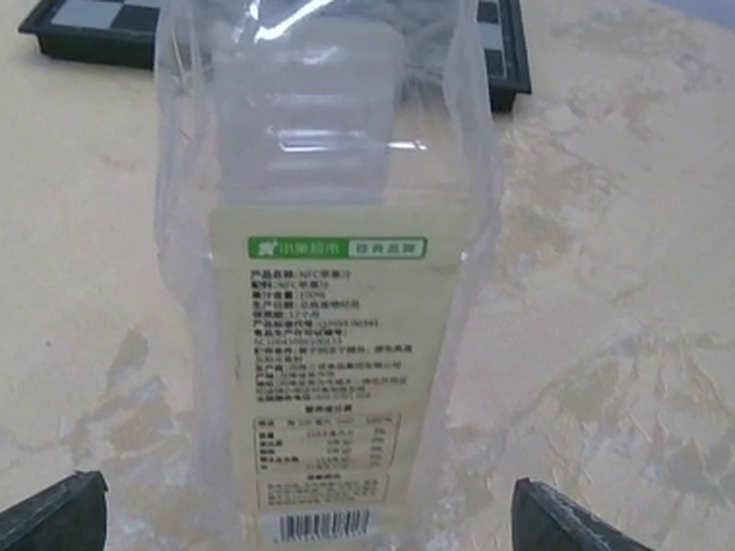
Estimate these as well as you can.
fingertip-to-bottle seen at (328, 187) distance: 6 cm
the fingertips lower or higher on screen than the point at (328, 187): lower
